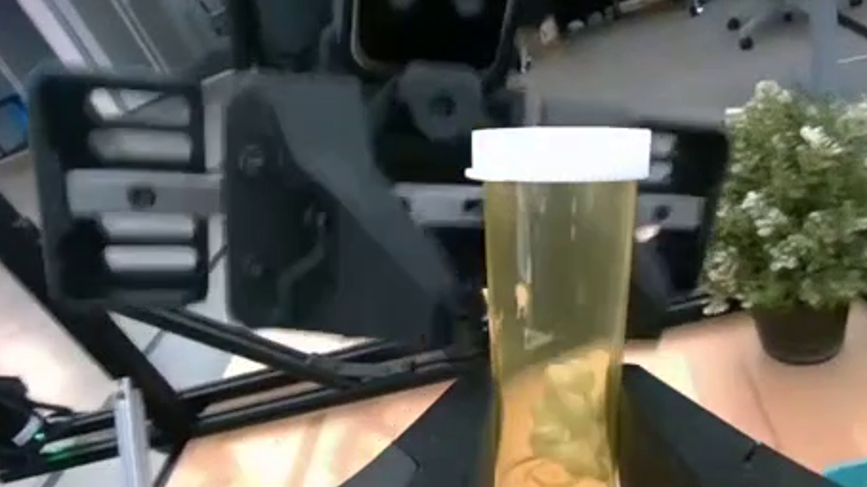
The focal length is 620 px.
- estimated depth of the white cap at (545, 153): 78mm.
